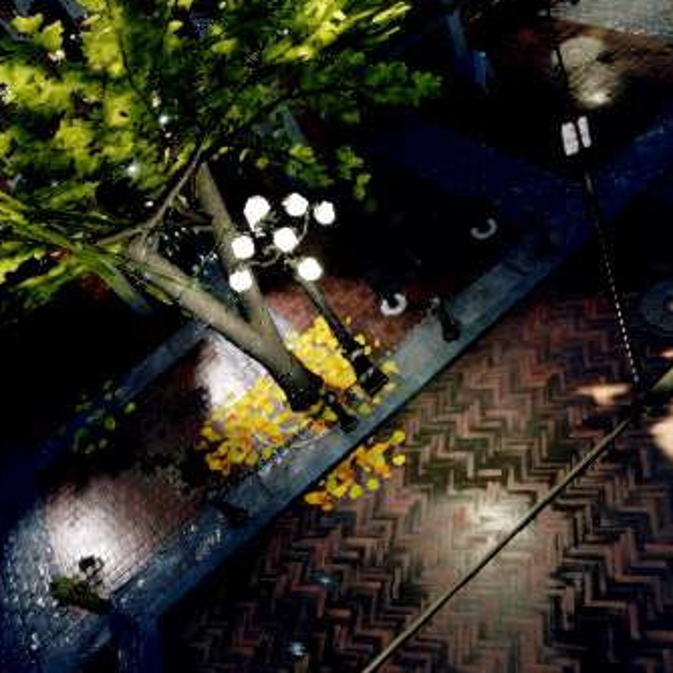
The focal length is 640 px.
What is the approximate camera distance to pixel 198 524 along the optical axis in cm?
935

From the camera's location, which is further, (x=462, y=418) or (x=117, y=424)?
(x=117, y=424)

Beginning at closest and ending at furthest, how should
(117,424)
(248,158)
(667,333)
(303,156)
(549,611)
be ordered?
(303,156) → (549,611) → (667,333) → (117,424) → (248,158)

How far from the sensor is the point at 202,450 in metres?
10.2

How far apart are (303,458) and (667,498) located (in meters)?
4.68

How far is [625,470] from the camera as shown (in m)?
7.49

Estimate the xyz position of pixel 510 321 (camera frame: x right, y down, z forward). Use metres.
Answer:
(2.57, -0.24, 9.42)

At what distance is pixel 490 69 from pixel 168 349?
834cm

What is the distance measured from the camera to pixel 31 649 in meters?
9.24

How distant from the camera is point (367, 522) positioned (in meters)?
8.45

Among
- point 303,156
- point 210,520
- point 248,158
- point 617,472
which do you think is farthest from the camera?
point 248,158

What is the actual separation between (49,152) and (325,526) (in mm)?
5776

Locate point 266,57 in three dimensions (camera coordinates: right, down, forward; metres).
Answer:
(-0.53, -2.14, 4.84)

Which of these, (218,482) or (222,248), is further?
(218,482)

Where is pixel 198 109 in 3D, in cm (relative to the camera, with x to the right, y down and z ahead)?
(-112, -185, 520)

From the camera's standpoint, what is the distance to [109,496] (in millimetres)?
10408

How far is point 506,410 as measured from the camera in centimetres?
859

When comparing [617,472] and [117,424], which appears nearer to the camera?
[617,472]

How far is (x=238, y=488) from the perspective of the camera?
31.0ft

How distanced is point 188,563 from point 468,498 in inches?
155

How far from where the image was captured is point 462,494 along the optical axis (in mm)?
8146

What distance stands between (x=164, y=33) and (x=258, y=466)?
566 centimetres

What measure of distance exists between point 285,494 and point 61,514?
13.3 feet
